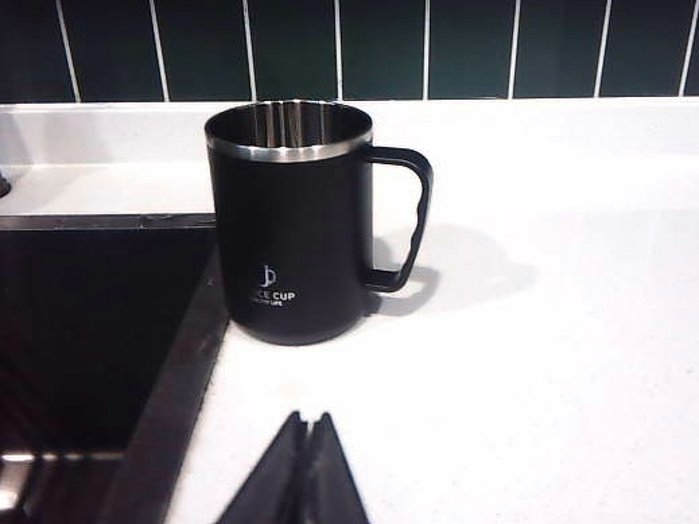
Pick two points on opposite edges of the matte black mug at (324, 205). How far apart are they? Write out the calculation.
Actual size: about 13.0 cm
Opposite edges: (313, 102), (339, 335)
Size in the image = sqrt((339 - 313)^2 + (335 - 102)^2) = 234 px
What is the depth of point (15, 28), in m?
0.521
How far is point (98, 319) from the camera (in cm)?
46.0
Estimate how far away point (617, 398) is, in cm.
28.4
